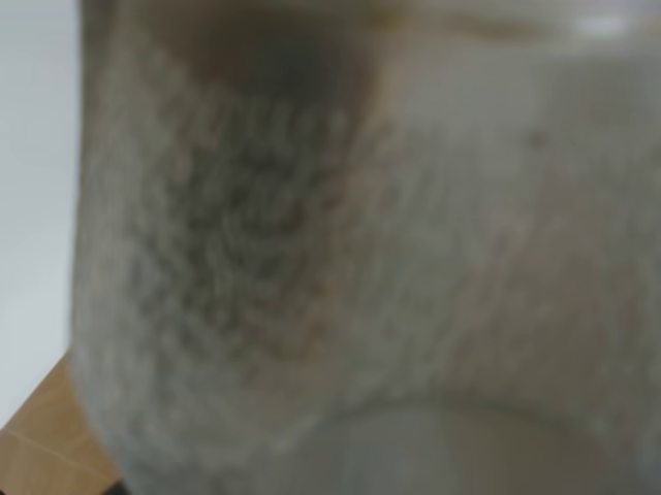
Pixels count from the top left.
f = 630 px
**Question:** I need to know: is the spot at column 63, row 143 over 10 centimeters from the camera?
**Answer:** yes

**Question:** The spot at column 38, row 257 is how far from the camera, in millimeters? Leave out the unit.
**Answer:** 257

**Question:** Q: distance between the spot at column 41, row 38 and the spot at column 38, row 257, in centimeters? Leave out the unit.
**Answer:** 9.5

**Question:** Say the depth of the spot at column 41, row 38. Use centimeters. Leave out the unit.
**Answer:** 19.7

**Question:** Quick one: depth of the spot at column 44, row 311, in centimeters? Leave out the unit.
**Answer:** 28.1

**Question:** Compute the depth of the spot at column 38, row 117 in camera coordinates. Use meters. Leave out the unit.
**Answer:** 0.215

